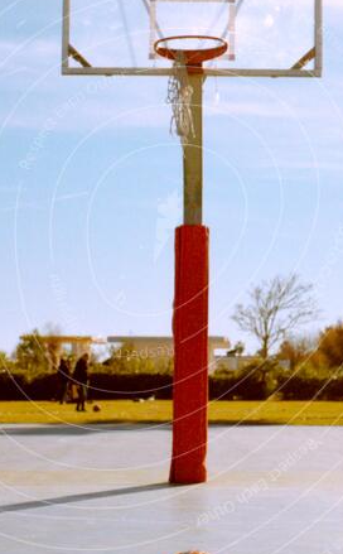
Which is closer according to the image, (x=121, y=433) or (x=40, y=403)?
(x=121, y=433)

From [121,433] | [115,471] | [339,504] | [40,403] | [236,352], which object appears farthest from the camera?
[236,352]

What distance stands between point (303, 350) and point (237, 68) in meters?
42.9

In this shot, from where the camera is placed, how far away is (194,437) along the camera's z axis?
1575cm

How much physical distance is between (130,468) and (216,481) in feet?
7.73

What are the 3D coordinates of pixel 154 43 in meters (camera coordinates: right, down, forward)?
(-0.24, -3.31, 16.81)

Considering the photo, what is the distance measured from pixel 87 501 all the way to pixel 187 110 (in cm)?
546

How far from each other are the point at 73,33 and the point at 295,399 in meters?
30.8

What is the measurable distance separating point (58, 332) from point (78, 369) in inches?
792

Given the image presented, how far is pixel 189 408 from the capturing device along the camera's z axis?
15536 mm

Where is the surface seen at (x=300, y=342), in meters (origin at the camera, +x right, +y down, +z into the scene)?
(6.40, 3.24, 58.92)

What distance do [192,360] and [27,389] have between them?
30219mm

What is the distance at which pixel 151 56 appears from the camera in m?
16.8

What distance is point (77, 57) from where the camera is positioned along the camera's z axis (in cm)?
1653

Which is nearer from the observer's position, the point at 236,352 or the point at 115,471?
the point at 115,471

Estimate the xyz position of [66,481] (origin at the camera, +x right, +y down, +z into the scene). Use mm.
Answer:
(-1456, 2823, 16476)

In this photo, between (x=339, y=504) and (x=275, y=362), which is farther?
(x=275, y=362)

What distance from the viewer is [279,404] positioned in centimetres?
4240

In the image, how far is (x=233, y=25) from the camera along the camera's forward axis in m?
17.0

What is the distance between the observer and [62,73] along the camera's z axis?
1610 cm

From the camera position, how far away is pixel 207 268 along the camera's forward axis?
15689 mm

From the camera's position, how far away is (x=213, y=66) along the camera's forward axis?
16.7m

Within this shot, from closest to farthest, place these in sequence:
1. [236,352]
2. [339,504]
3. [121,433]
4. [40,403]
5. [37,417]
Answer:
[339,504], [121,433], [37,417], [40,403], [236,352]
